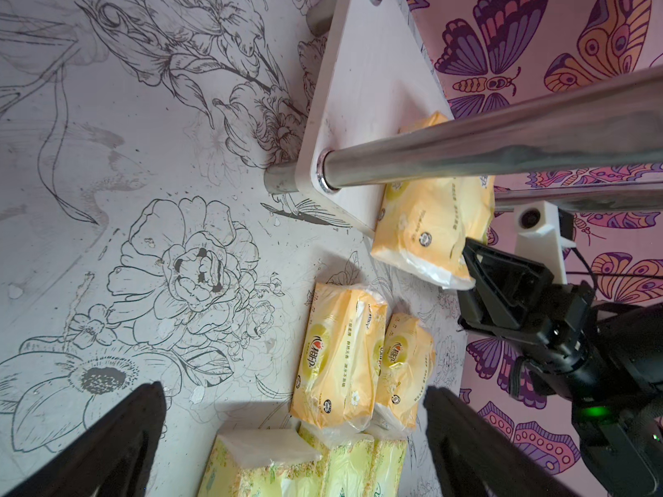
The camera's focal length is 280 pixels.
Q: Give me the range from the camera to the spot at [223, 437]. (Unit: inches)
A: 8.3 inches
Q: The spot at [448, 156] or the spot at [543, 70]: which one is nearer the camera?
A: the spot at [448, 156]
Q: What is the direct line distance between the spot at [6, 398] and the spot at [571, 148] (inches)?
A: 10.8 inches
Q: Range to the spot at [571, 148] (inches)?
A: 4.7 inches
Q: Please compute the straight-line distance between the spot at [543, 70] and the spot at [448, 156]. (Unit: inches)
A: 20.2 inches
